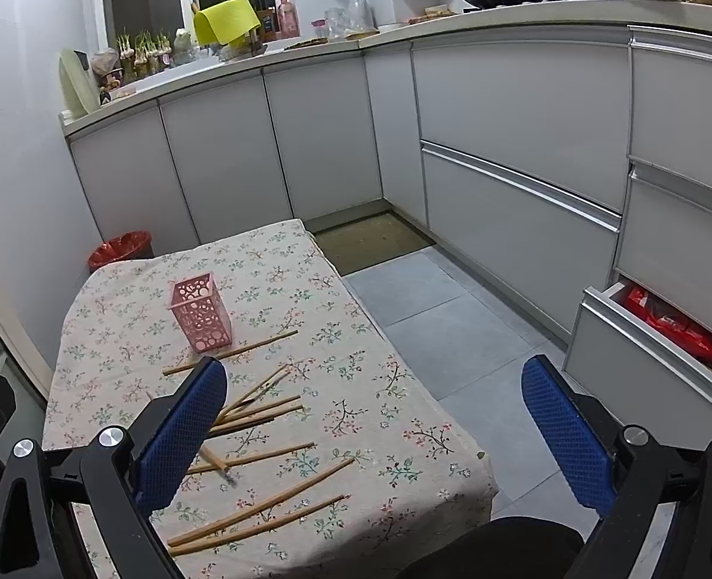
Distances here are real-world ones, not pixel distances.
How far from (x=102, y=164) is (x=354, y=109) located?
100.3 centimetres

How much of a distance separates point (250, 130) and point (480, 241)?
89.5 cm

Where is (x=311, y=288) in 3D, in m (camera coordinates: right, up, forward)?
(-0.081, 0.001, 0.655)

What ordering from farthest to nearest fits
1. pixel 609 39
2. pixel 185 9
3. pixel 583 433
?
pixel 185 9 > pixel 609 39 > pixel 583 433

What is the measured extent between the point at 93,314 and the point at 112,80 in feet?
4.44

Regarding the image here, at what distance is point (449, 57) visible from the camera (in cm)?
75.8

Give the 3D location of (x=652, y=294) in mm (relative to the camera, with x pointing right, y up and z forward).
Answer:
(520, -22, 487)

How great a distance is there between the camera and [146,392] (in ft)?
1.59

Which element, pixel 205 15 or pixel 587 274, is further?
pixel 205 15

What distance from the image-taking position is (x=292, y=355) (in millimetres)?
521

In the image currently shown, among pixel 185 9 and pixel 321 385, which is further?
pixel 185 9

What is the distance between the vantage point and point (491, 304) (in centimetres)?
100.3

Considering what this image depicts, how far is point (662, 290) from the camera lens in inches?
17.75

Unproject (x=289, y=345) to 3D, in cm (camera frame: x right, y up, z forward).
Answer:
(-10.0, -8.4, 54.0)

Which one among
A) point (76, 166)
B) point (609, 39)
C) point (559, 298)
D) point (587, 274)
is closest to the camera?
point (609, 39)

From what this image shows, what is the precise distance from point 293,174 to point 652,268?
123.3cm

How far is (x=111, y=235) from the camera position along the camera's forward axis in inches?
46.84

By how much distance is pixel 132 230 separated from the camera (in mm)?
1216

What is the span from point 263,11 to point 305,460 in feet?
6.39

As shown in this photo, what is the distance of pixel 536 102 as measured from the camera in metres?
0.58

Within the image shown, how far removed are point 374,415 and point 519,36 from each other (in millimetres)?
706

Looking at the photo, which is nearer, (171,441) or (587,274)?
(171,441)

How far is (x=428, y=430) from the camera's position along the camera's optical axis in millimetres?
376
